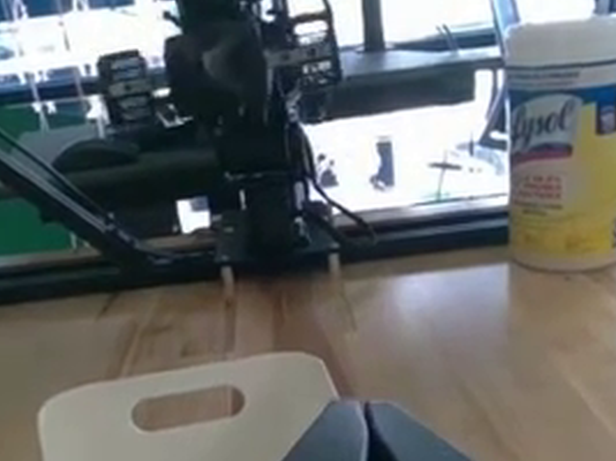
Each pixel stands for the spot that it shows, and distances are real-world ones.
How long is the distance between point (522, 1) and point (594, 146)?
3231 millimetres

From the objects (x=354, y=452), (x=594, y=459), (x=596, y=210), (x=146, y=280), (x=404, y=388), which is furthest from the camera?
(x=146, y=280)

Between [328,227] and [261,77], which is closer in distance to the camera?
[261,77]

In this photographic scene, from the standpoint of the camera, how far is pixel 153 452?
1.233 feet

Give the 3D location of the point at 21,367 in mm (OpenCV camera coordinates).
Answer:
(-232, 112, 602)

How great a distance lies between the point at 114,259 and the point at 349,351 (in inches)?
12.04

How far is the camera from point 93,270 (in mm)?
770

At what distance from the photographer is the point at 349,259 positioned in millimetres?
773

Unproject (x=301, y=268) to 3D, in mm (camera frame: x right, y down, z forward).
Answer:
(-7, 40, 758)

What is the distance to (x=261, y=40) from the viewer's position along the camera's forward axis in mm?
582

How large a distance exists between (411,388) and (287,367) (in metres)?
0.151

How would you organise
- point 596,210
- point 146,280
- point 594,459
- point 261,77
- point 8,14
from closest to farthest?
point 594,459
point 261,77
point 596,210
point 146,280
point 8,14

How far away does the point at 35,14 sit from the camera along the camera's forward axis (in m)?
3.507

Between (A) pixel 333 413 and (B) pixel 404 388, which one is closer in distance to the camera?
(A) pixel 333 413

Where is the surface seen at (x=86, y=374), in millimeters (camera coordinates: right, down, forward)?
(-171, 112, 573)

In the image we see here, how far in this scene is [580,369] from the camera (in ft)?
1.635

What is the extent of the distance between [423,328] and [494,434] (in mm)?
167

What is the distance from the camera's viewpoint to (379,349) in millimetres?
564

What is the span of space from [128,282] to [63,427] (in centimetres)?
41.9

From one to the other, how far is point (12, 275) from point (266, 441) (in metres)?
0.509

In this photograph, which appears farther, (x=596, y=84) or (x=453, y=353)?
(x=596, y=84)

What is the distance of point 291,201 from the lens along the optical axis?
758 mm

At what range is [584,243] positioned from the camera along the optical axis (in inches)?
26.10
